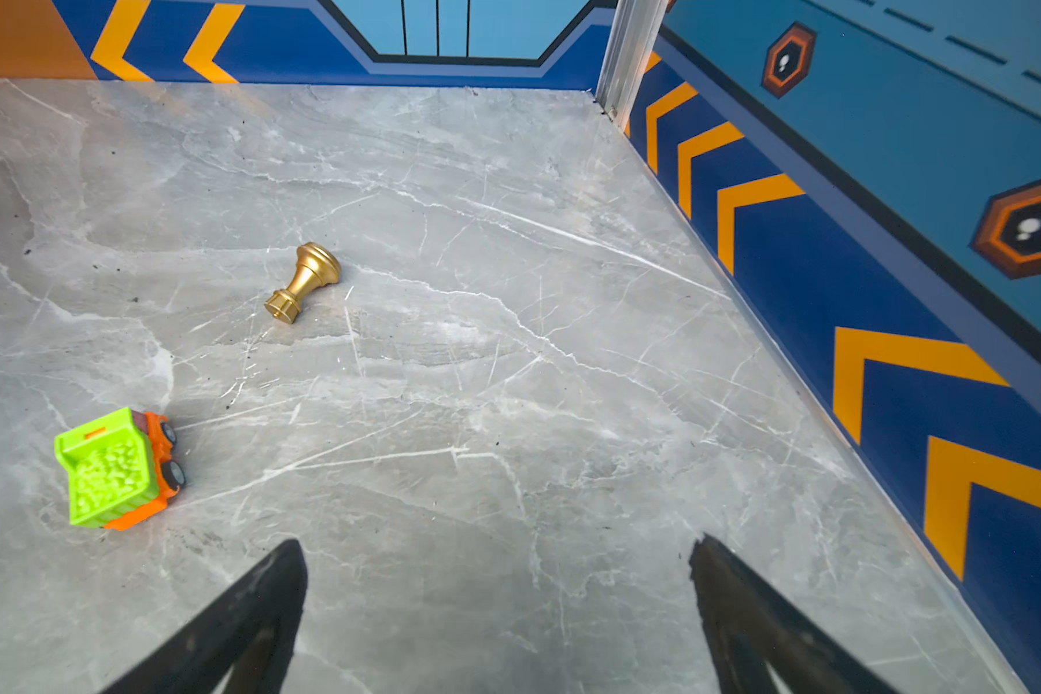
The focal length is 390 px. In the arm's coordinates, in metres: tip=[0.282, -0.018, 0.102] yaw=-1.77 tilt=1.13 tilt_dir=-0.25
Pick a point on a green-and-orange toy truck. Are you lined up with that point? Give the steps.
Green-and-orange toy truck: at (119, 469)
Going straight down, the gripper lands at: (475, 602)
Gap right in the image ≈ -0.147 m
Gap up in the image ≈ 0.040 m
Image right, in the arm's axes = (cos(yaw), sin(yaw)) = (cos(-1.77), sin(-1.77)) = (-0.198, -0.980)
Image up, in the arm's axes = (-sin(yaw), cos(yaw)) = (0.980, -0.198)
Move = gap right × image right + gap up × image up = -0.147 × (-0.198, -0.980) + 0.040 × (0.980, -0.198) = (0.068, 0.136) m
Target = tip + move = (0.282, -0.018) + (0.068, 0.136) = (0.350, 0.118) m
Distance to move = √(0.068² + 0.136²) = 0.152 m
Lined up (within 0.02 m)? 0.152 ≥ 0.02, so no
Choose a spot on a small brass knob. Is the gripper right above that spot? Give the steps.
Small brass knob: at (304, 282)
Going straight down, the gripper lands at: (475, 602)
Gap right in the image ≈ -0.111 m
Gap up in the image ≈ 0.155 m
Image right, in the arm's axes = (cos(yaw), sin(yaw)) = (cos(-1.77), sin(-1.77)) = (-0.198, -0.980)
Image up, in the arm's axes = (-sin(yaw), cos(yaw)) = (0.980, -0.198)
Move = gap right × image right + gap up × image up = -0.111 × (-0.198, -0.980) + 0.155 × (0.980, -0.198) = (0.174, 0.078) m
Target = tip + move = (0.282, -0.018) + (0.174, 0.078) = (0.456, 0.060) m
Distance to move = √(0.174² + 0.078²) = 0.191 m
Lined up (within 0.02 m)? 0.191 ≥ 0.02, so no
